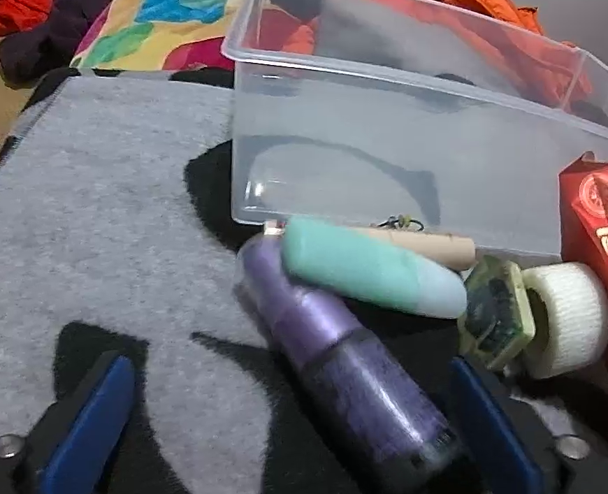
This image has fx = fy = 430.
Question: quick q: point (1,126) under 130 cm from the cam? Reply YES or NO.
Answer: YES

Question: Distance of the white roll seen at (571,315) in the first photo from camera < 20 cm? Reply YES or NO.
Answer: YES

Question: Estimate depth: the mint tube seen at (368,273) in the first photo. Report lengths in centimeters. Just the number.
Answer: 12.5

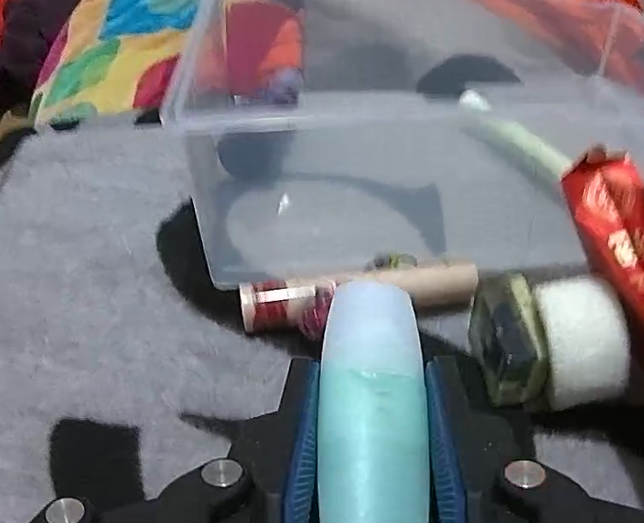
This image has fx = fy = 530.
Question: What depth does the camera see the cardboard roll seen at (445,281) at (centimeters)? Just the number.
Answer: 18.1

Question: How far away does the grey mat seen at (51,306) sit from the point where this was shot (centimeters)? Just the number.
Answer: 18.3

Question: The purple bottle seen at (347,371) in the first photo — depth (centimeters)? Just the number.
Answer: 10.7

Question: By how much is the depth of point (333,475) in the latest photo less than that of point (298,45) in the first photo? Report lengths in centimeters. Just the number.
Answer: 16.2

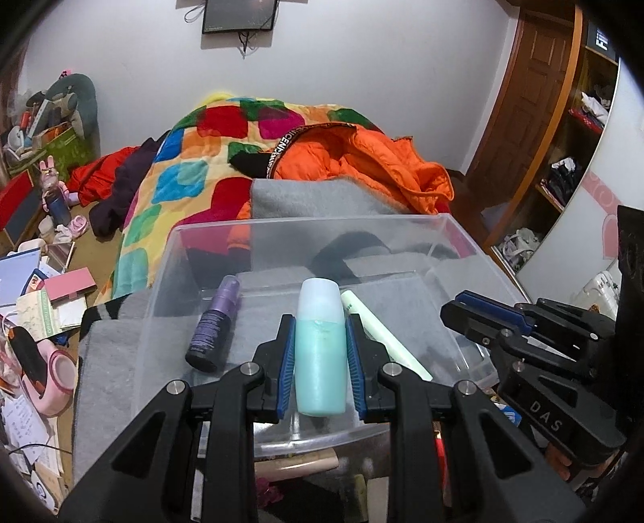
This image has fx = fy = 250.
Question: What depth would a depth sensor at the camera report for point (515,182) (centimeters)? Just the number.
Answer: 149.8

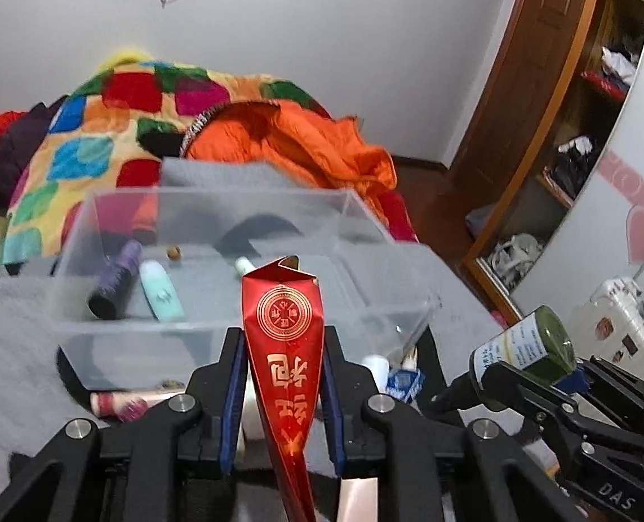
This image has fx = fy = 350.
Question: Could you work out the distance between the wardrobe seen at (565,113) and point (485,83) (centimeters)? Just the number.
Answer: 115.2

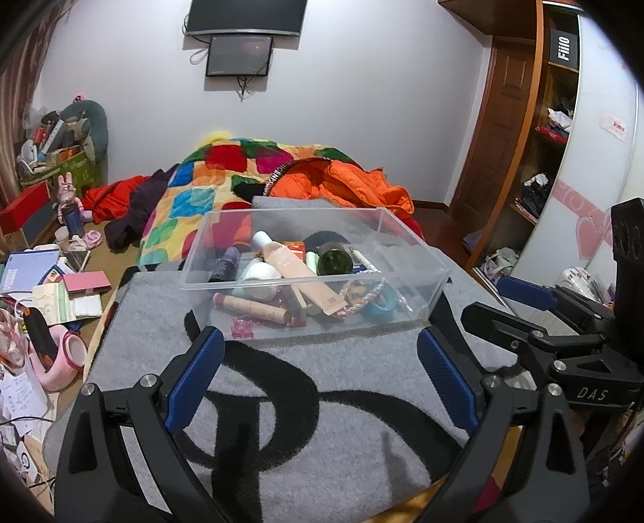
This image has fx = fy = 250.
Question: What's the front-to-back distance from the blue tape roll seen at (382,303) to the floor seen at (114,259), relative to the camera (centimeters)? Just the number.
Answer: 38.0

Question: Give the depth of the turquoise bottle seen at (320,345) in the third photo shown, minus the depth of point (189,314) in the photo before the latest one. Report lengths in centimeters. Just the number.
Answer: -16.6

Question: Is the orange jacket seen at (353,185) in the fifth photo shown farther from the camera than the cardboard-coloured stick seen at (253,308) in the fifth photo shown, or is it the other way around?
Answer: orange jacket

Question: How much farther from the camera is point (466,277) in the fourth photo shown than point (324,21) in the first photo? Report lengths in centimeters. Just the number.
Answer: 134.1

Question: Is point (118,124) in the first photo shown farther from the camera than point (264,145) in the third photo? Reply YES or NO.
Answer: NO

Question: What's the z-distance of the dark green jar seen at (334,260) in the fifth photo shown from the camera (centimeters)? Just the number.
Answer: 27.7

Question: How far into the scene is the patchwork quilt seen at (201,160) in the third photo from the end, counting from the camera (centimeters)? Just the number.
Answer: 51.1

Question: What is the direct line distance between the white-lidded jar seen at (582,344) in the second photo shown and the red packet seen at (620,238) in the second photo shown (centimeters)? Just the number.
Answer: 3.6

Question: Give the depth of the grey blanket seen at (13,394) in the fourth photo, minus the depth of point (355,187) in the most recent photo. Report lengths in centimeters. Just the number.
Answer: -39.7

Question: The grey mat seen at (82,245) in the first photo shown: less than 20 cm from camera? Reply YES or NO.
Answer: YES

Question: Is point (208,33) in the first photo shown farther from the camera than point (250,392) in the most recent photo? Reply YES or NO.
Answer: YES

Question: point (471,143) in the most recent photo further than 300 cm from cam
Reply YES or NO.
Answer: NO

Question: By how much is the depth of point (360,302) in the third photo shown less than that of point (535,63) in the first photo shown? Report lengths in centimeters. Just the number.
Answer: 5.6

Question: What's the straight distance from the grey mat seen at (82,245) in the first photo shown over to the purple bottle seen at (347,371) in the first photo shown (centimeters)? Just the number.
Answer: 10.7

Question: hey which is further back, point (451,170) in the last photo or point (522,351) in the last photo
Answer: point (451,170) in the last photo

